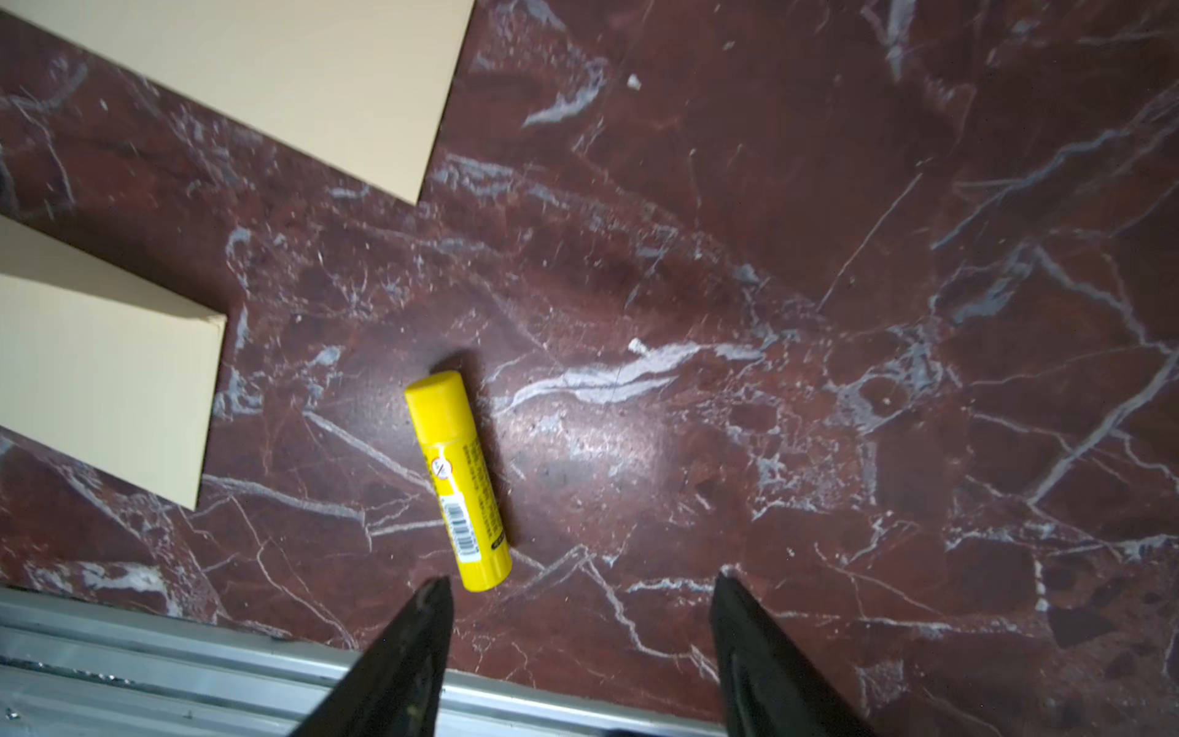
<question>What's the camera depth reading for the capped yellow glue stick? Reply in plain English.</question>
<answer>187 mm or so.</answer>
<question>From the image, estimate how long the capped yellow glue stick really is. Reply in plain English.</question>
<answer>101 mm, roughly.</answer>
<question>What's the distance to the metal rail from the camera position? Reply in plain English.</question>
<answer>Its depth is about 259 mm.</answer>
